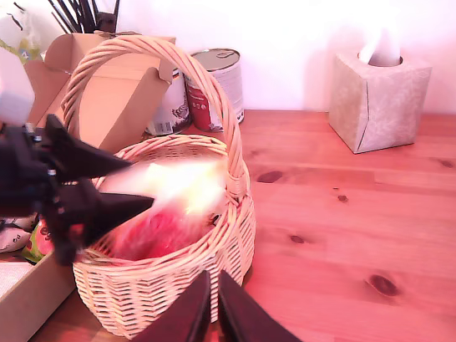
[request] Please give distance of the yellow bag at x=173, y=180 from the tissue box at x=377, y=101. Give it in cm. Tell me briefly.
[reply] Around 32.5 cm.
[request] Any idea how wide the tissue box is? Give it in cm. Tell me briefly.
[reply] Close to 13.8 cm.
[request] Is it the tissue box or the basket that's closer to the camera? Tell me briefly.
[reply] The basket.
